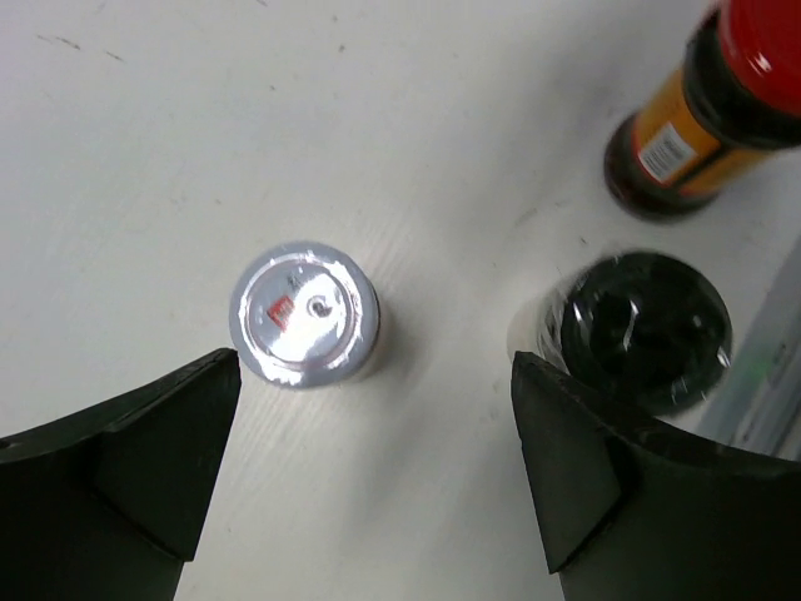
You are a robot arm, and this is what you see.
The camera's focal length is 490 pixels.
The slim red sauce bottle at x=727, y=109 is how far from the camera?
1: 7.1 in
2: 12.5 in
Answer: 1
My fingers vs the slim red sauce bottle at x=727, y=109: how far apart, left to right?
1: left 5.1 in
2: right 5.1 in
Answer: 2
